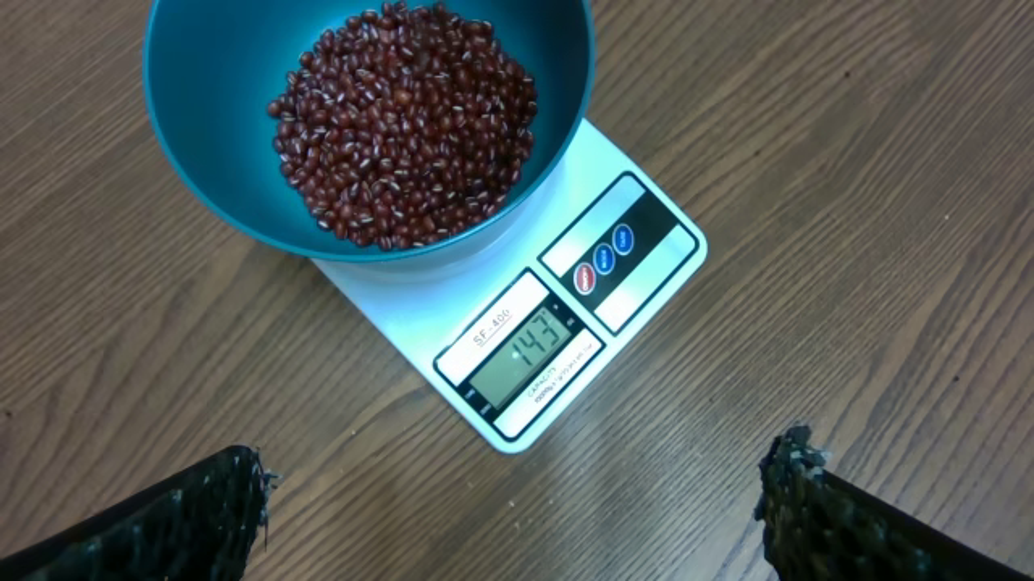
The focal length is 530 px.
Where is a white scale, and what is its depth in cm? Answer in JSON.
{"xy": [511, 309], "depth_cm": 25.8}
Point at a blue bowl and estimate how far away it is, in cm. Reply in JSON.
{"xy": [223, 45], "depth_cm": 22.5}
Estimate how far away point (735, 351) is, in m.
0.277
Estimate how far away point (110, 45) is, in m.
0.306
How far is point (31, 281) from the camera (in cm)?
27.9
